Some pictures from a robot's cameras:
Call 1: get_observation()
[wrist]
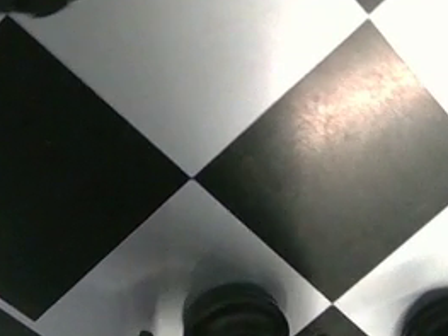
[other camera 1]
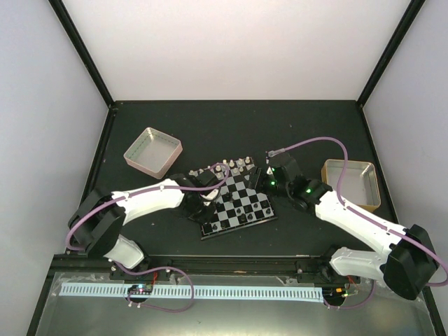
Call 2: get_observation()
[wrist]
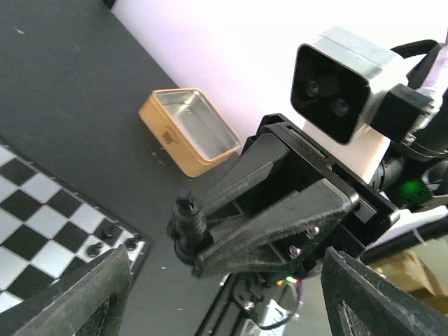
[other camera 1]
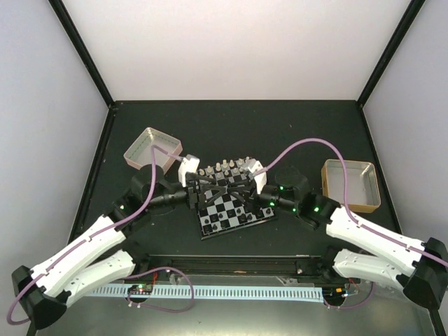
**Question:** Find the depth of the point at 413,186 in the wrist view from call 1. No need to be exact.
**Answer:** The point at 413,186 in the wrist view from call 1 sits about 97 mm away.

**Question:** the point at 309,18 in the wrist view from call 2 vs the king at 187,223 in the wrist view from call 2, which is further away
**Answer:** That would be the point at 309,18 in the wrist view from call 2.

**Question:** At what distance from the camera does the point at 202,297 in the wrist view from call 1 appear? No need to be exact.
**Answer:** It's about 100 mm away.

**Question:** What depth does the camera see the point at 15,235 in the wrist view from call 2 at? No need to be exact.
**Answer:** About 283 mm.

